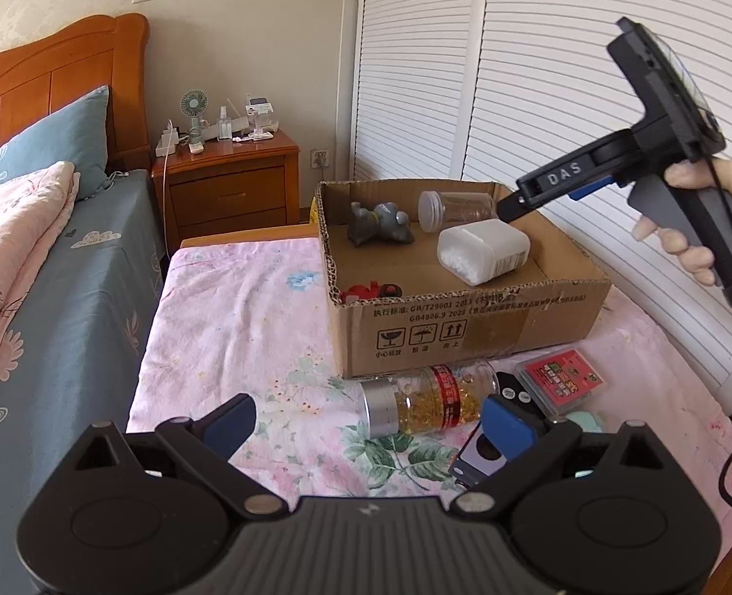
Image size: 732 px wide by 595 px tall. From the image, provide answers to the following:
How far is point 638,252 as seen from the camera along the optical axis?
0.468 metres

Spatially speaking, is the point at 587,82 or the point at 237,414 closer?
the point at 237,414

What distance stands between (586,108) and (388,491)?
2.125ft

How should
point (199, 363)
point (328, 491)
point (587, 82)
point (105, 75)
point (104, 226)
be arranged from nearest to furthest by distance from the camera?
1. point (328, 491)
2. point (199, 363)
3. point (587, 82)
4. point (104, 226)
5. point (105, 75)

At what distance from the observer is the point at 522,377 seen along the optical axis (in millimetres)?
261

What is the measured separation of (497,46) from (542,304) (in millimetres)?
664

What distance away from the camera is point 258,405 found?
25.3 centimetres

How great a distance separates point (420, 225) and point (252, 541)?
16.91 inches

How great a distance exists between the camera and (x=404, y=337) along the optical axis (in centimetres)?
25.8

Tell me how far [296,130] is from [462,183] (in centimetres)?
117.2

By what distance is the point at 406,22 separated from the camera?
2.923 ft

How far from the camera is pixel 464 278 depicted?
35.5 centimetres

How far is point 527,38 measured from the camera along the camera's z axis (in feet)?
1.736

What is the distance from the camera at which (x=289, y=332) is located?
0.318 metres

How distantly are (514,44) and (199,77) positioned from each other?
111.1 centimetres

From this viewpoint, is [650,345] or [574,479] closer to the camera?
[574,479]

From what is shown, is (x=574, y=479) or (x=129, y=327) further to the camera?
(x=129, y=327)

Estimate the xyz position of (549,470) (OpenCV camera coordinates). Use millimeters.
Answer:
(42, 39, 68)

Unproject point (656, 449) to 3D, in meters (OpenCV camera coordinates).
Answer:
(0.074, 0.038, 0.064)

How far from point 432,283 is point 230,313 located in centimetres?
20.1

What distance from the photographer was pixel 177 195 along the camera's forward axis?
976 mm

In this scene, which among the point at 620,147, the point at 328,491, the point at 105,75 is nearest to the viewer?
the point at 620,147

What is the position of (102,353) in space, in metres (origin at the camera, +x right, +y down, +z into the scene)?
(-0.394, 0.079, 0.429)
